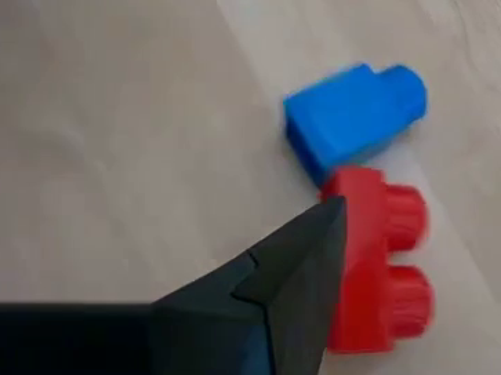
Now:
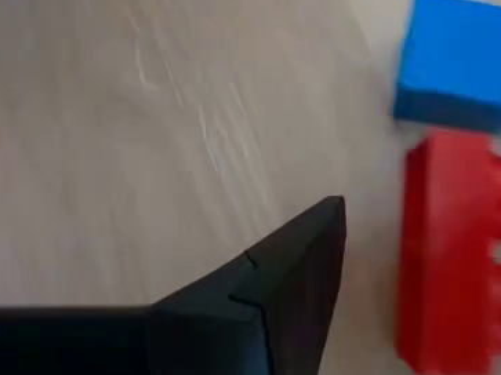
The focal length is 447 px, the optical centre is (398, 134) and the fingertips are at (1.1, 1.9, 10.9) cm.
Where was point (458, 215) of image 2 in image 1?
[362, 232]
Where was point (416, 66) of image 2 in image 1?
[321, 138]
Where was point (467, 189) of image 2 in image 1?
[367, 213]
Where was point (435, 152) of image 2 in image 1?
[341, 185]
